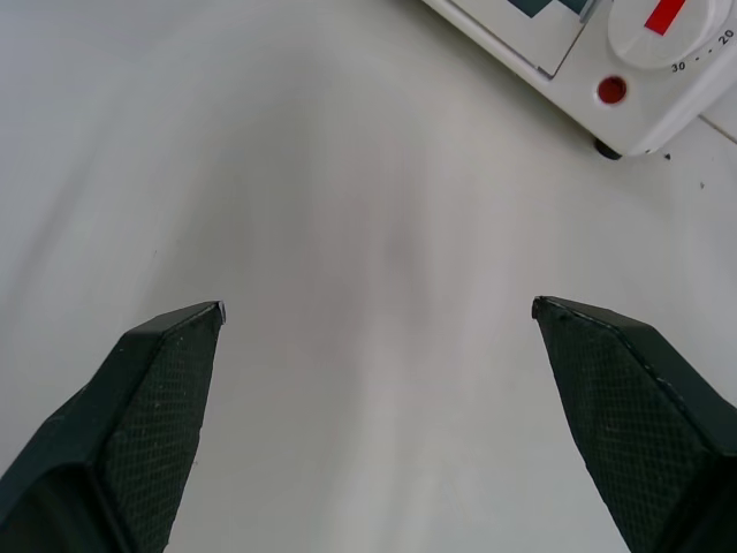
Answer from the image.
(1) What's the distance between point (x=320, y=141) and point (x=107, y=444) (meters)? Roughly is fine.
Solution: 0.17
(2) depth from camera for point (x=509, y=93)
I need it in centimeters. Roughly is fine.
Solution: 24
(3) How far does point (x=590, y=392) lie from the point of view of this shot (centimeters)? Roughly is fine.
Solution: 8
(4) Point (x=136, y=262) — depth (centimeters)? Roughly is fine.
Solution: 17
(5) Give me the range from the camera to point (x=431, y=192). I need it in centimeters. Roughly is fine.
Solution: 21
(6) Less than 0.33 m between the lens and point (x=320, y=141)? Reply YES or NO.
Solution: YES
